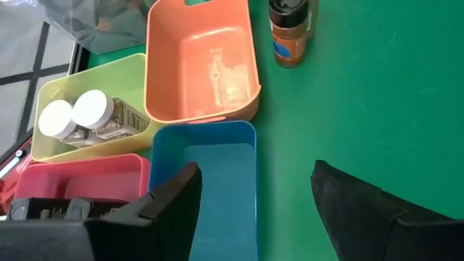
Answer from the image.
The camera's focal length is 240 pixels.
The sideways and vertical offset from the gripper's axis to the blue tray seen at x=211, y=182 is 4.3 cm to the left and 12.2 cm down.
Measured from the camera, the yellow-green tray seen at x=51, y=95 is 36.9 cm away.
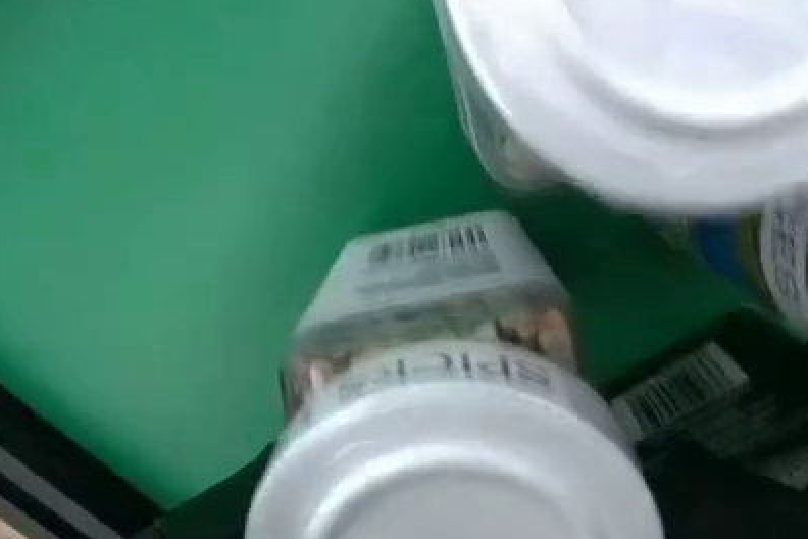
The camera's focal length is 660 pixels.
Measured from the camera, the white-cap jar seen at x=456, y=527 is 7.2 cm away.
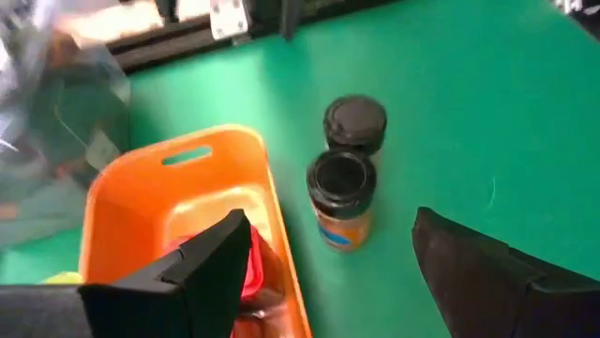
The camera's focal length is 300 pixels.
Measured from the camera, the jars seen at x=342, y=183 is 18.9 cm away.
